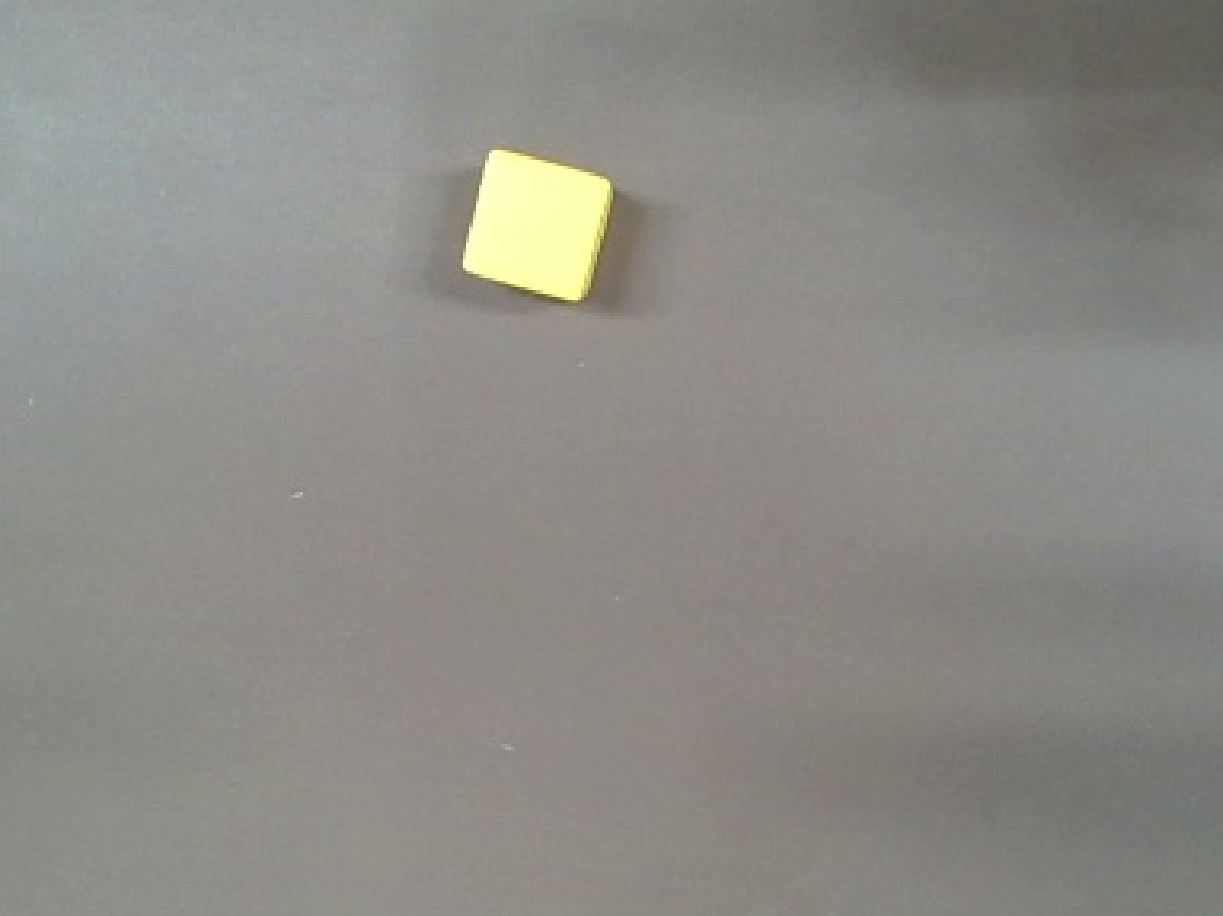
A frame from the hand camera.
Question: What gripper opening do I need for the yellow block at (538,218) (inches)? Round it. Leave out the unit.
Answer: 2

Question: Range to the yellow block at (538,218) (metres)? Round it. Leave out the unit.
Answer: 0.49

